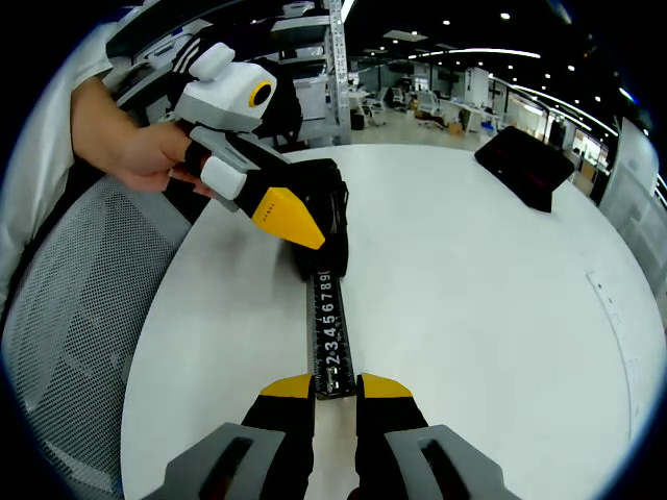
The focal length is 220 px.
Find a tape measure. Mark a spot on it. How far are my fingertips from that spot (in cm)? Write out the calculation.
Where the fingertips would meet: pixel (342, 365), depth ≈ 12.5 cm
Tape measure: pixel (331, 356), depth ≈ 11.8 cm
Forward = object depth − fingertip depth = 11.8 − 12.5 = -0.7 cm
Right of the fingertips ≈ -0.6 cm
Down from the fingertips ≈ -0.9 cm
Total distance = √(forward² + right² + down²) = √((-0.7)² + (-0.6)² + (-0.9)²) = 1.3 cm
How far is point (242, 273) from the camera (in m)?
0.204
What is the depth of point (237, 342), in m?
0.154
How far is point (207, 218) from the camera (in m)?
0.287
